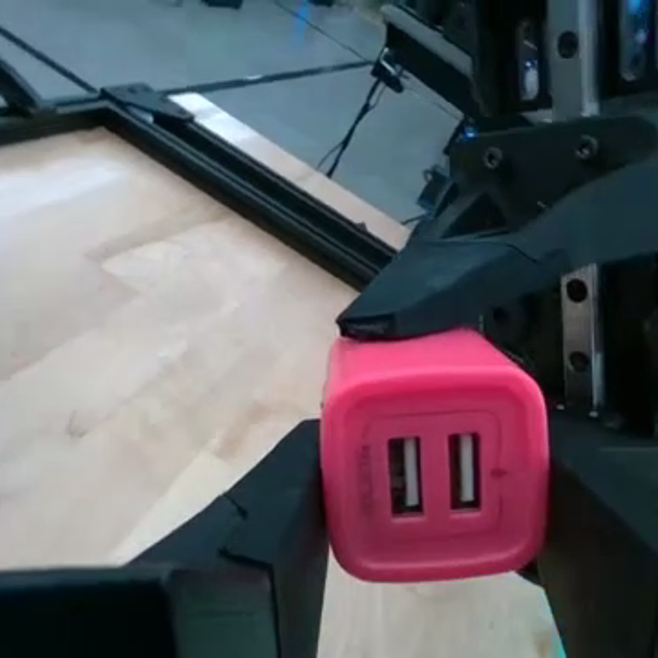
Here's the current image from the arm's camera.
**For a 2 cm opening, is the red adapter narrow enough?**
no

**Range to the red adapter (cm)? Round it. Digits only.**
8

